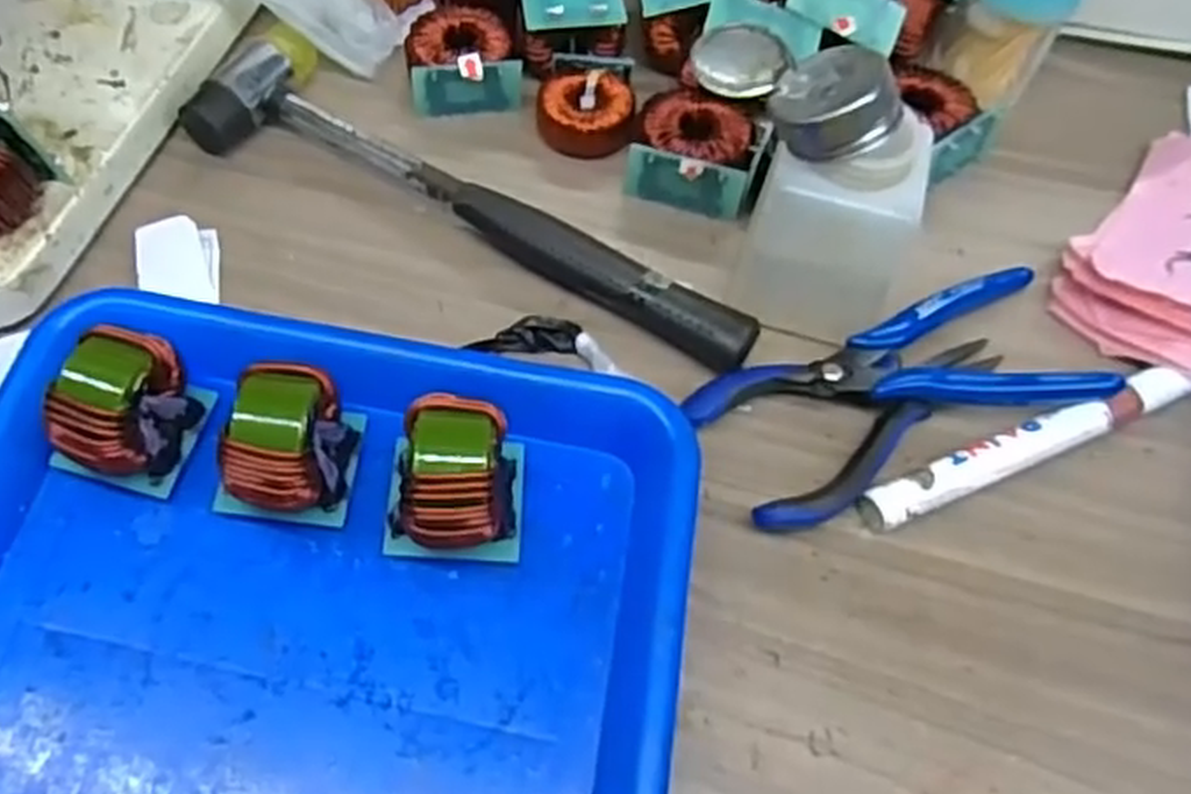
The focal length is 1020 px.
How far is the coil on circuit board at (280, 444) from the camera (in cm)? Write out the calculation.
Edge pixels: (288, 362), (288, 522)
Actual span across the line of sight ≈ 5.6 cm
Span in pixels = 522 − 362 = 160 px
Depth = focal length × actual span ÷ span in pixels = 1020 × 5.6 ÷ 160 = 35.7 cm
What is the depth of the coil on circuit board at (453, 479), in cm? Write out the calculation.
Edge pixels: (452, 394), (452, 560)
Actual span across the line of sight ≈ 5.6 cm
Span in pixels = 560 − 394 = 166 px
Depth = focal length × actual span ÷ span in pixels = 1020 × 5.6 ÷ 166 = 34.4 cm
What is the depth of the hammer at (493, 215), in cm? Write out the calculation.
Edge pixels: (221, 68), (716, 372)
Actual span across the line of sight ≈ 24.8 cm
Span in pixels = √((716 − 221)² + (372 − 68)²) = 581 px
Depth = focal length × actual span ÷ span in pixels = 1020 × 24.8 ÷ 581 = 43.5 cm
